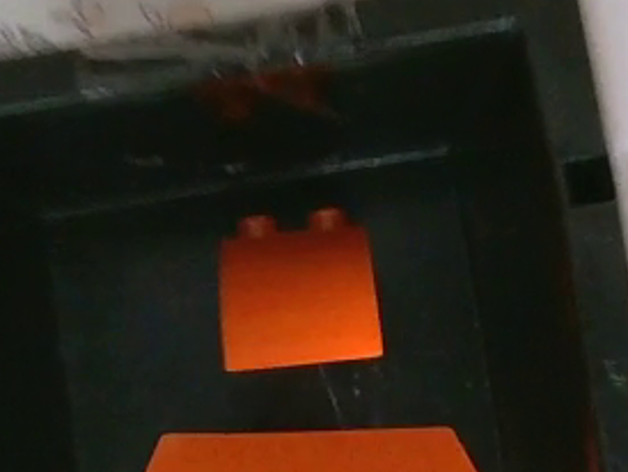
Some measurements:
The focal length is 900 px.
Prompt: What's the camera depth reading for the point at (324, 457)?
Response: around 94 millimeters

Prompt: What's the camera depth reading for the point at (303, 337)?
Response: around 176 millimeters

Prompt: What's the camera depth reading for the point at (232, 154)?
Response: around 188 millimeters

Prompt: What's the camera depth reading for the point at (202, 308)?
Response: around 208 millimeters

